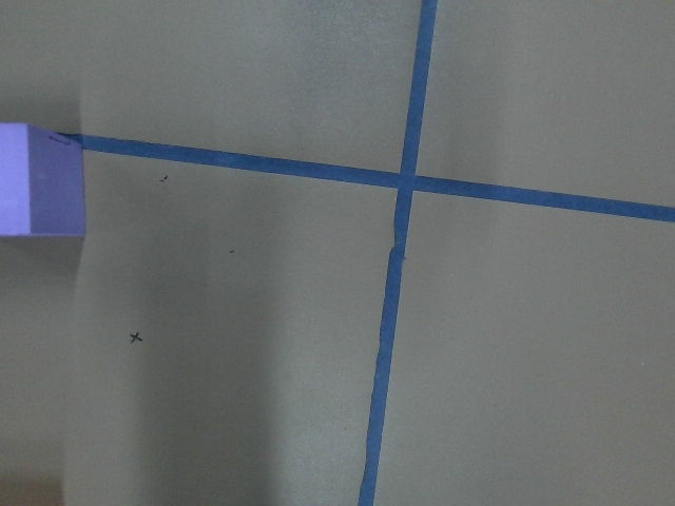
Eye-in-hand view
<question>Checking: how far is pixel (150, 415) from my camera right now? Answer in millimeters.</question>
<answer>I'd estimate 327 mm.</answer>
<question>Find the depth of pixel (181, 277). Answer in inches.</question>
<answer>Maybe 12.8 in.</answer>
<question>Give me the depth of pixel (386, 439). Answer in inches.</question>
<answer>I'd say 13.1 in.</answer>
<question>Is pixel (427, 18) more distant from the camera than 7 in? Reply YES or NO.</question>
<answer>YES</answer>
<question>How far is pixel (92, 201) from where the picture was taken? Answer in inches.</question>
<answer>Looks like 12.6 in.</answer>
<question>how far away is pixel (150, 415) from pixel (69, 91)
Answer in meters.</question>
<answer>Best guess: 0.221 m.</answer>
